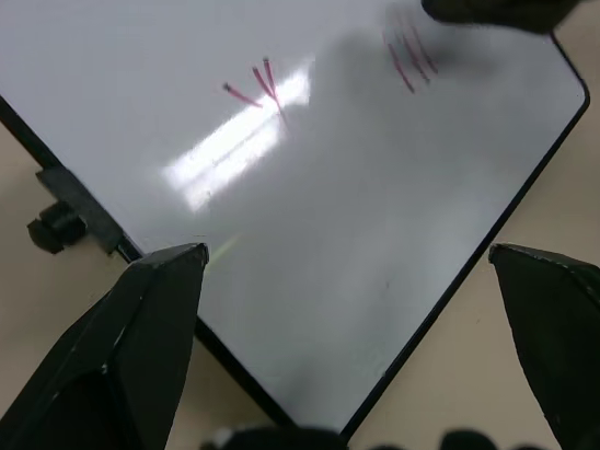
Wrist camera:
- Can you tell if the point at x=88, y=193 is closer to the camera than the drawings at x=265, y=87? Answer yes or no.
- yes
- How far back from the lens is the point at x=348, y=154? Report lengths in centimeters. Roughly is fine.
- 19 cm or so.
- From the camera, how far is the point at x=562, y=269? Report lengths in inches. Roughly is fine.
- 3 in.
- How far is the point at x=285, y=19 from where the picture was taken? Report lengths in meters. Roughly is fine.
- I'd estimate 0.19 m.
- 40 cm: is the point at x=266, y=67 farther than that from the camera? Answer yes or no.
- no
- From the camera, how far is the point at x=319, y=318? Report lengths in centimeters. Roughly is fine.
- Depth: 17 cm.
